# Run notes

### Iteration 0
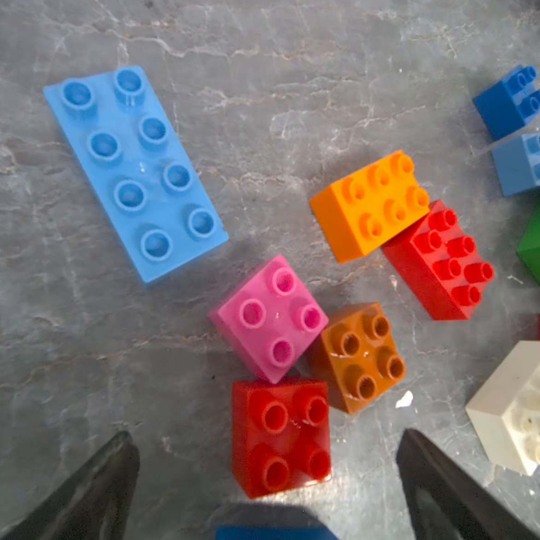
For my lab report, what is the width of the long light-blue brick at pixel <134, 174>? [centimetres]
about 3.1 cm
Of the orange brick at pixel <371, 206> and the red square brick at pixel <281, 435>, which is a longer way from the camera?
the orange brick

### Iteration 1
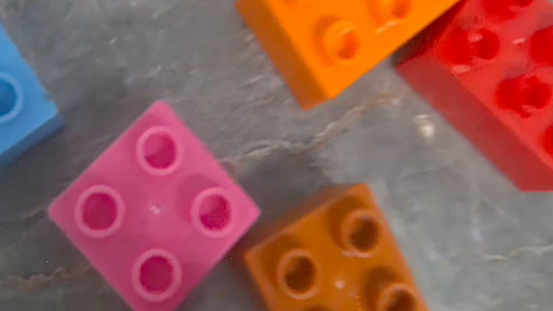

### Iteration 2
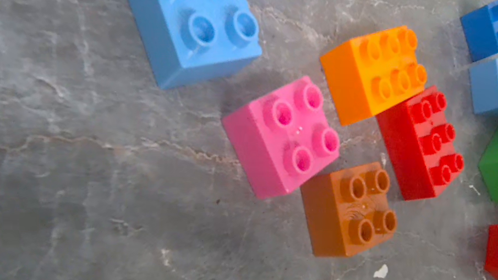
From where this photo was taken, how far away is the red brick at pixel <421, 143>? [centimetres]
about 18.4 cm
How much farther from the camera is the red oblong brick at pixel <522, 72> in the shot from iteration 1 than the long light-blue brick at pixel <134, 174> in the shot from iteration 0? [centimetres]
3.3 cm
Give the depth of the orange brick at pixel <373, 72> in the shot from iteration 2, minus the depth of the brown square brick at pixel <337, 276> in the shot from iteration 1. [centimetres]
4.8 cm
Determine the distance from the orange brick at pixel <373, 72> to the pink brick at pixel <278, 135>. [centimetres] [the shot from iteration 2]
about 6.4 cm
